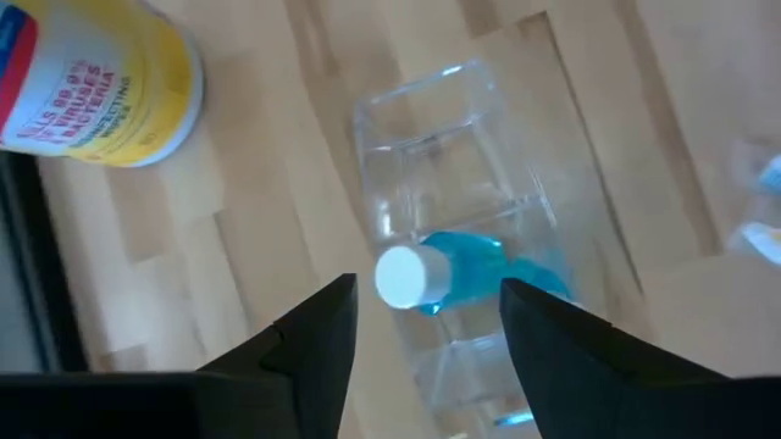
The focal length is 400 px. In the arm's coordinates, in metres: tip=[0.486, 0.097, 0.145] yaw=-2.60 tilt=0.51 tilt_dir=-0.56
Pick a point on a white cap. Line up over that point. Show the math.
White cap: at (413, 266)
Going straight down, the gripper lands at: (449, 284)
Offset right in the image ≈ -0.012 m
Offset up in the image ≈ 0.007 m
Image right, in the arm's axes = (cos(yaw), sin(yaw)) = (cos(-2.60), sin(-2.60)) = (-0.857, -0.516)
Image up, in the arm's axes = (-sin(yaw), cos(yaw)) = (0.516, -0.857)
Move = offset right * image right + offset up * image up = -0.012 * (-0.857, -0.516) + 0.007 * (0.516, -0.857) = (0.014, 0.000) m
New position = tip + move = (0.486, 0.097) + (0.014, 0.000) = (0.500, 0.097) m
Length of the move = sqrt(0.014^2 + 0.000^2) = 0.014 m
Lined up before the move (within 0.02 m)? 0.014 < 0.02, so yes
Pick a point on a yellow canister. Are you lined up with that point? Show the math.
Yellow canister: at (101, 73)
Going straight down, the gripper lands at: (449, 284)
Offset right in the image ≈ -0.166 m
Offset up in the image ≈ 0.101 m
Image right, in the arm's axes = (cos(yaw), sin(yaw)) = (cos(-2.60), sin(-2.60)) = (-0.857, -0.516)
Image up, in the arm's axes = (-sin(yaw), cos(yaw)) = (0.516, -0.857)
Move = offset right * image right + offset up * image up = -0.166 * (-0.857, -0.516) + 0.101 * (0.516, -0.857) = (0.194, -0.001) m
New position = tip + move = (0.486, 0.097) + (0.194, -0.001) = (0.680, 0.096) m
Length of the move = sqrt(0.194^2 + (-0.001)^2) = 0.194 m
Lined up (within 0.02 m)? 0.194 >= 0.02, so no
